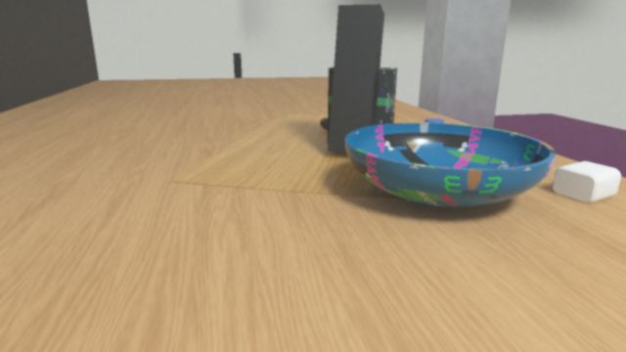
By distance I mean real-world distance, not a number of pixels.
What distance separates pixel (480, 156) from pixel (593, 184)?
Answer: 11.8 cm
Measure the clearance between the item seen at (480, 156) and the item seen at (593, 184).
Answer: 3.3 cm
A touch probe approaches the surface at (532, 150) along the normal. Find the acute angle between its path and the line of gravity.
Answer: 78°
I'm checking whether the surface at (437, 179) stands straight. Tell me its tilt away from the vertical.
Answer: 12°
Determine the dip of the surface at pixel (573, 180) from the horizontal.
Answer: 90°
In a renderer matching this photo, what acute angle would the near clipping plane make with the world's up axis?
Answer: 18°
